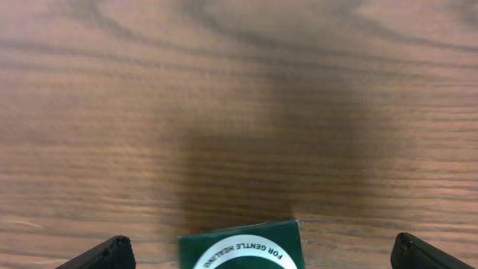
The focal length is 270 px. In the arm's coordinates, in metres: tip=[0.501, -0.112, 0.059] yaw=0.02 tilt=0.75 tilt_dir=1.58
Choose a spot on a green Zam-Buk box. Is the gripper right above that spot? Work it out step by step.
Green Zam-Buk box: at (241, 266)
Going straight down, the gripper lands at: (253, 244)
Gap right in the image ≈ -0.005 m
Gap up in the image ≈ -0.010 m
Image right, in the arm's axes = (cos(yaw), sin(yaw)) = (cos(0.02), sin(0.02)) = (1.000, 0.020)
Image up, in the arm's axes = (-sin(yaw), cos(yaw)) = (-0.020, 1.000)
Move = gap right × image right + gap up × image up = -0.005 × (1.000, 0.020) + (-0.010) × (-0.020, 1.000) = (-0.005, -0.010) m
Goal = tip + move = (0.501, -0.112) + (-0.005, -0.010) = (0.496, -0.122) m
Length of the move = √((-0.005)² + (-0.010)²) = 0.011 m
Lined up (within 0.02 m)? 0.011 < 0.02, so yes
